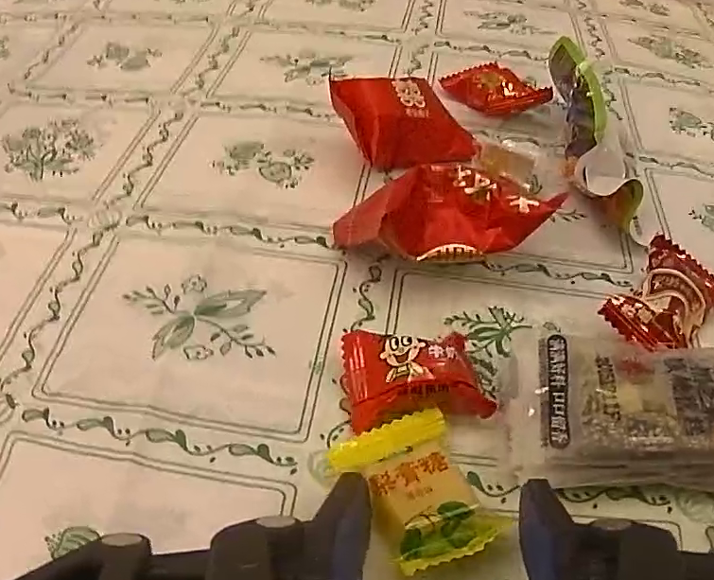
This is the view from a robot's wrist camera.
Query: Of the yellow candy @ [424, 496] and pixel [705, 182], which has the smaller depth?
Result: Should be the yellow candy @ [424, 496].
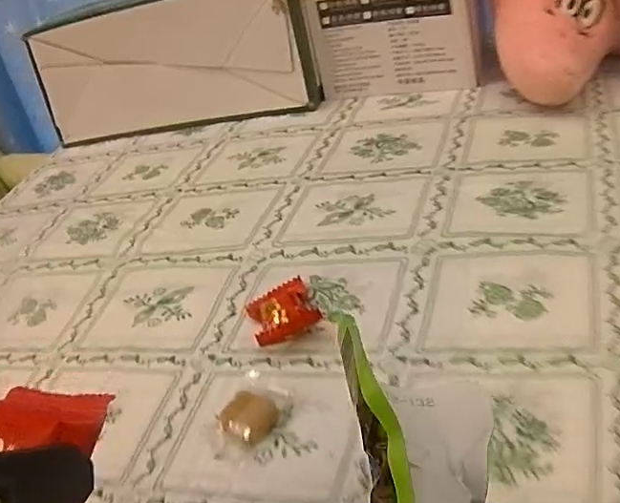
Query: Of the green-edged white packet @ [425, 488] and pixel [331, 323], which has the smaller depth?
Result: Should be the green-edged white packet @ [425, 488].
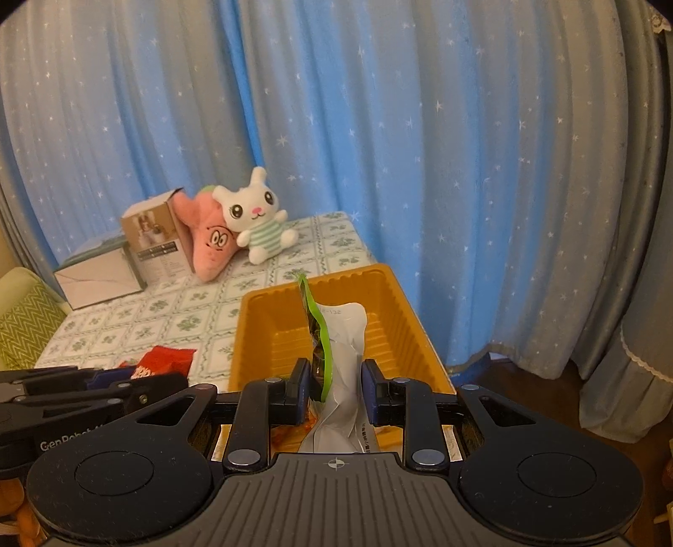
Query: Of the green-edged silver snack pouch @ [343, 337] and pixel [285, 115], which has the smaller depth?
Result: Should be the green-edged silver snack pouch @ [343, 337].
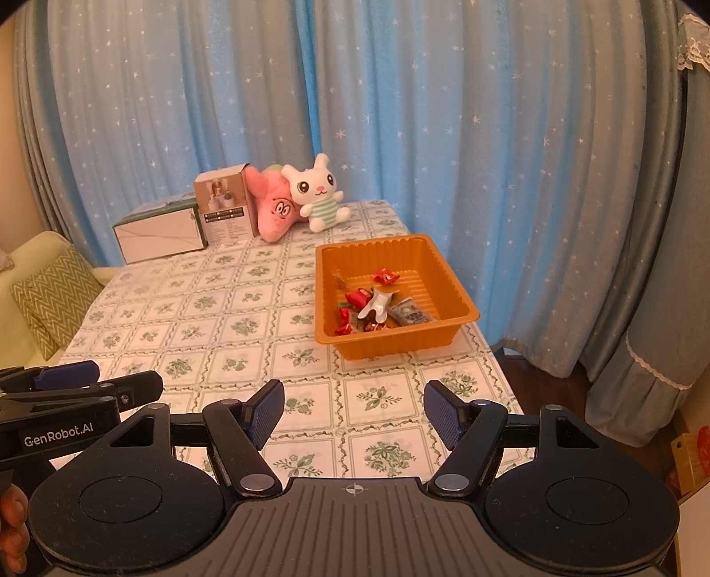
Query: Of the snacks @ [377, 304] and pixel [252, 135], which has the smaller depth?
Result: Should be the snacks @ [377, 304].
